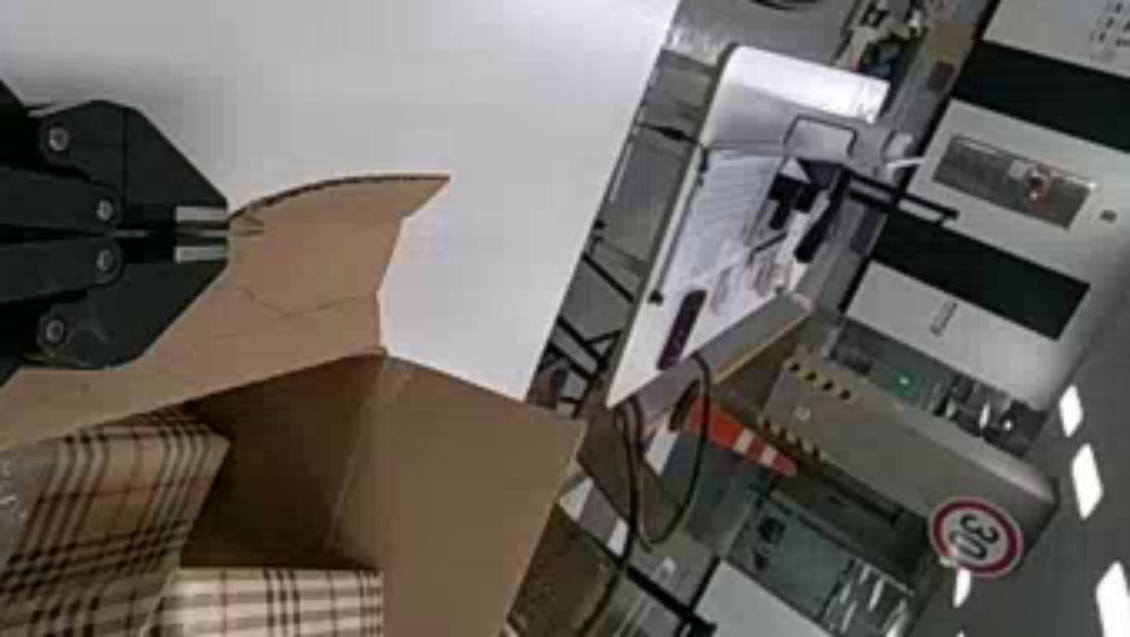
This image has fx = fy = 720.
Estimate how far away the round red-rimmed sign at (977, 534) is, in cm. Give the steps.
True span: about 41.6 cm
Edge pixels: (961, 568), (992, 505)
Apparent span = sqrt((992 - 961)^2 + (568 - 505)^2) = 70 px
Distance = focal length * true span / apparent span = 720 * 41.6 / 70 = 427.9 cm
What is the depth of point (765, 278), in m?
1.626
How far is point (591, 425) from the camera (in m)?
2.066
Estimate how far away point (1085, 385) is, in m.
7.357
